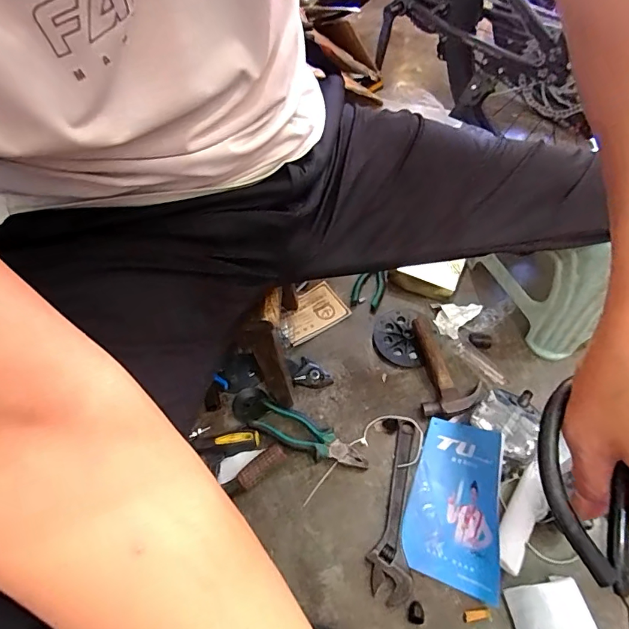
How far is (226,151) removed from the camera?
31.0cm

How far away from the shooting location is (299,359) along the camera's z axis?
30.00 inches

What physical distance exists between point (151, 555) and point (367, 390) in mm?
568

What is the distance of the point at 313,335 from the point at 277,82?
0.513 m

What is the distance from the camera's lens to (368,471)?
0.651m

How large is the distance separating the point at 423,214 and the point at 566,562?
48.9 cm

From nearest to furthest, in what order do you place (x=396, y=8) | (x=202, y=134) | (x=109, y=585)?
(x=109, y=585) < (x=202, y=134) < (x=396, y=8)

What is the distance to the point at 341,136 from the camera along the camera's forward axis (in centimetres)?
46.9

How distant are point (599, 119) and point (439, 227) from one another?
0.916 ft

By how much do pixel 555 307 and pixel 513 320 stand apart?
105mm

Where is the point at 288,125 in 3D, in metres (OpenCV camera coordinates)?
(-0.022, -0.158, 0.364)

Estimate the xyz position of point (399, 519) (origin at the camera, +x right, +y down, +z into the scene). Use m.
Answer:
(0.118, 0.284, 0.605)

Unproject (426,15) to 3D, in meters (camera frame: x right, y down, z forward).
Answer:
(0.241, -0.644, 0.941)

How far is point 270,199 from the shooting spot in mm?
372

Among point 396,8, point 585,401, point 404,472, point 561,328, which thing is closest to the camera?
point 585,401

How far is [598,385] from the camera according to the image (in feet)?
0.653

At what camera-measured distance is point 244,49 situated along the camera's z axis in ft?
0.877

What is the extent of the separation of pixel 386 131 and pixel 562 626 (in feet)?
1.923

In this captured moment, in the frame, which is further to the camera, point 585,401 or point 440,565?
point 440,565

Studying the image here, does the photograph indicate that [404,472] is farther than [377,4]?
No

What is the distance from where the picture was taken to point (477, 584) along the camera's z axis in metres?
0.554

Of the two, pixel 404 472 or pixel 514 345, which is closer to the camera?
pixel 404 472

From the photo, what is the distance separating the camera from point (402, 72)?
4.803 feet
